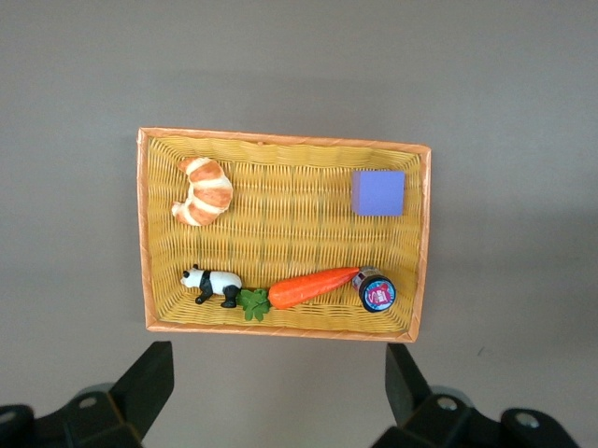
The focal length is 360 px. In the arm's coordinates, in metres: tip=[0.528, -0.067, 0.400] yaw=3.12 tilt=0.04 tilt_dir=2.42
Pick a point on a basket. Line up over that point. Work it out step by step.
Basket: pixel (290, 224)
Spot straight below the gripper: (287, 238)
Offset right in the image ≈ 0.006 m
Offset up in the image ≈ 0.022 m
Image right, in the arm's axes = (cos(yaw), sin(yaw)) = (cos(3.12), sin(3.12)) = (-1.000, 0.022)
Image up, in the arm's axes = (-sin(yaw), cos(yaw)) = (-0.022, -1.000)
Move = offset right × image right + offset up × image up = 0.006 × (-1.000, 0.022) + 0.022 × (-0.022, -1.000) = (-0.006, -0.022) m
Goal = tip + move = (0.528, -0.067) + (-0.006, -0.022) = (0.522, -0.089) m
Distance to move = √((-0.006)² + (-0.022)²) = 0.023 m
Lined up before moving (within 0.02 m)? 0.023 ≥ 0.02, so no
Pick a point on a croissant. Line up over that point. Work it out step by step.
Croissant: pixel (210, 189)
Spot straight below the gripper: (287, 238)
Offset right in the image ≈ -0.103 m
Offset up in the image ≈ 0.079 m
Image right, in the arm's axes = (cos(yaw), sin(yaw)) = (cos(3.12), sin(3.12)) = (-1.000, 0.022)
Image up, in the arm's axes = (-sin(yaw), cos(yaw)) = (-0.022, -1.000)
Move = offset right × image right + offset up × image up = -0.103 × (-1.000, 0.022) + 0.079 × (-0.022, -1.000) = (0.101, -0.081) m
Goal = tip + move = (0.528, -0.067) + (0.101, -0.081) = (0.629, -0.148) m
Distance to move = √(0.101² + (-0.081)²) = 0.129 m
Lined up before moving (within 0.02 m)? 0.129 ≥ 0.02, so no
